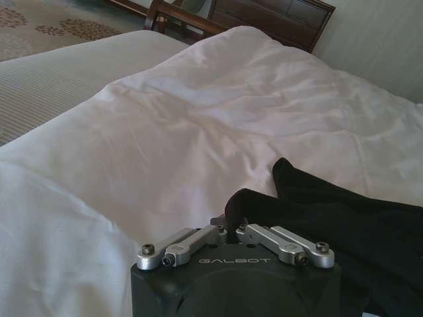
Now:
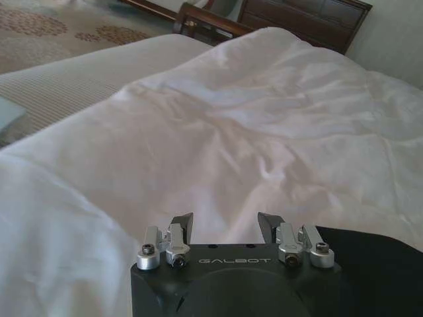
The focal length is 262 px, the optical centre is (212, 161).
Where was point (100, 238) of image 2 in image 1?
[101, 242]
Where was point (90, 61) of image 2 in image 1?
[60, 58]
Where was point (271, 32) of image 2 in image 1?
[245, 31]
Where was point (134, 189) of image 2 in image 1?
[129, 191]
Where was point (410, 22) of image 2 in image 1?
[368, 24]
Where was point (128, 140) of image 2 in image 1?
[118, 142]
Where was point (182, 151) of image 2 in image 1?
[171, 151]
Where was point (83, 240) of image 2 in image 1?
[85, 245]
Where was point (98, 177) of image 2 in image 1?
[93, 180]
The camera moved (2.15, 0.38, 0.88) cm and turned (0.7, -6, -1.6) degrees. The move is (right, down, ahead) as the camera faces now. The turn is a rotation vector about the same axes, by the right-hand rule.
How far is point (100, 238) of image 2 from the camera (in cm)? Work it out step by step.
In image 1: (101, 242)
Lens distortion: small
Corrected for the turn = (101, 242) rotated by (-0.7, 6, 1.6) degrees = (130, 240)
Parallax in x = 130 - 100 = 30 px
Pixels from centre = 130 - 212 = -82 px
Depth = (focal length * move right - pixels from centre * move ahead) / parallax = (262 * 2.15 - (-82) * 0.88) / 30 = (563.3 - (-72.16)) / 30 = 635.46 / 30 = 21.2 cm
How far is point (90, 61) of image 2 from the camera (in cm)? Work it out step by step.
In image 1: (60, 58)
Lens distortion: small
Corrected for the turn = (60, 58) rotated by (-0.7, 6, 1.6) degrees = (98, 63)
Parallax in x = 98 - 90 = 8 px, too small to triangulate
Depth ≈ 85.4 cm
